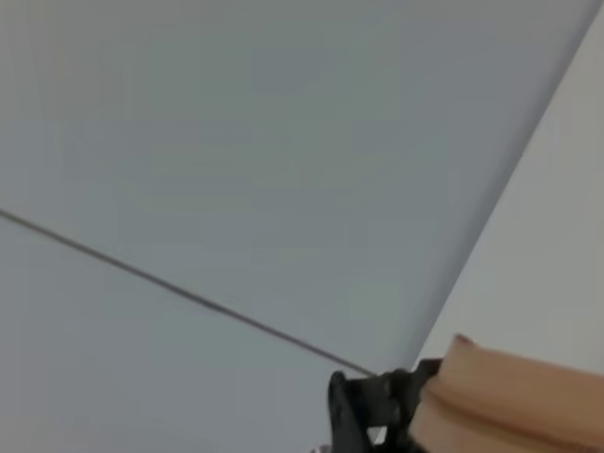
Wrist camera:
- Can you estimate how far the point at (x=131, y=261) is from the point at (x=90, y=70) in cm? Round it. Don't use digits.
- Fifteen centimetres.
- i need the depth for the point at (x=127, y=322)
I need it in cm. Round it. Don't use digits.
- Seventy-one centimetres.
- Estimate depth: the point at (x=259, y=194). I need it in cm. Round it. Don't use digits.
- Seventy-two centimetres.
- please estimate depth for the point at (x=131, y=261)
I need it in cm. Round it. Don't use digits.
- Seventy centimetres.
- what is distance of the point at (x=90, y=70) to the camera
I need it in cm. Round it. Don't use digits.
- Sixty-seven centimetres.
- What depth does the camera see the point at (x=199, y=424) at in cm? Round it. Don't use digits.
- Seventy-five centimetres.
